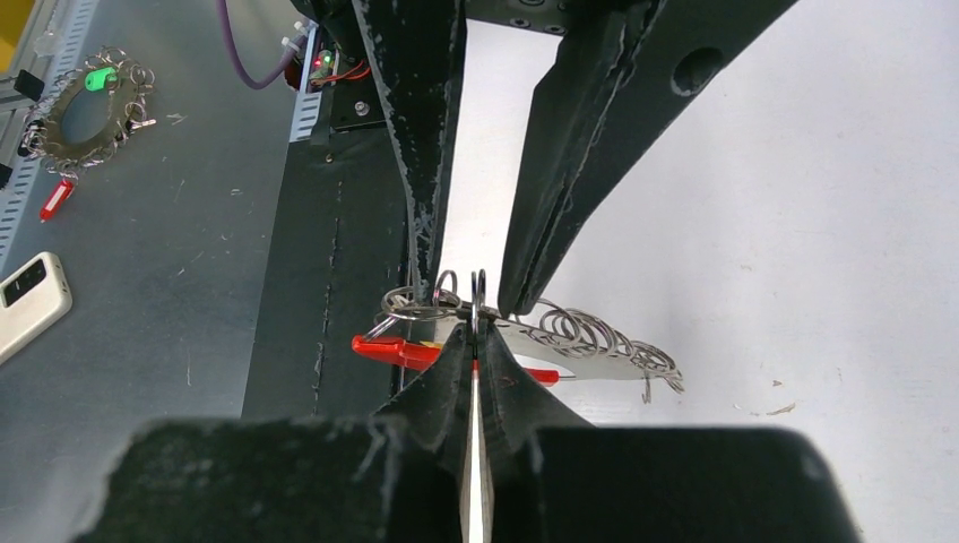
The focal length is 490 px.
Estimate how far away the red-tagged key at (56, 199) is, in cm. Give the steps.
Real size: about 5.2 cm
Edge pixels: (42, 221), (70, 181)
Size in the image = sqrt((70 - 42)^2 + (221 - 181)^2) = 49 px
Depth = focal length * real size / size in the image = 490 * 5.2 / 49 = 52.0 cm
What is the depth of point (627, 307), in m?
0.34
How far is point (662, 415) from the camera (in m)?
0.32
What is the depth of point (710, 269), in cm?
33.9
